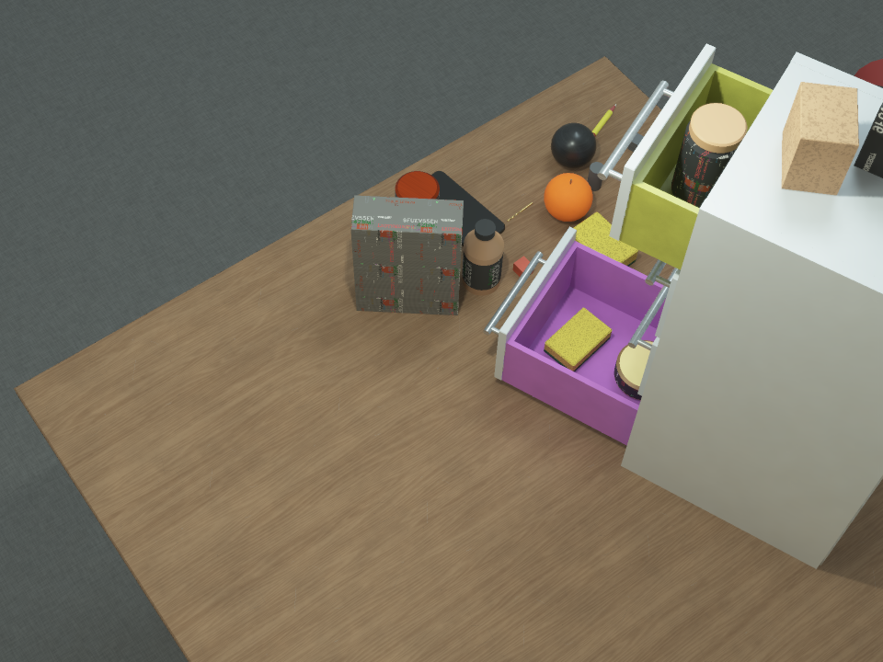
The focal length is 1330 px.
<question>dist the box at (407,254) to the jar at (706,151)? In m, please.</question>
<answer>roughly 0.5 metres</answer>
<question>What's the 3D distance the surface at (821,421) to the bottle at (482,258)? In m, please.</question>
<answer>It's about 0.6 metres.</answer>
<question>Under 1 metre from the camera, the box at (407,254)? True or false?</question>
<answer>False.</answer>
<question>What's the camera depth reading for the bottle at (482,258)? In m, please.</question>
<answer>Roughly 1.9 metres from the viewpoint.</answer>
<question>What's the length of the vector from the surface at (480,250) to the cylinder at (592,176)? In m, please.</question>
<answer>I get 0.3 metres.</answer>
<question>how far apart the surface at (379,188) and the surface at (877,590)
In m, please.</question>
<answer>~1.0 metres</answer>
<question>What is the distance between the camera and the cylinder at (592,176)? In m, please.</question>
<answer>Its depth is about 2.1 metres.</answer>
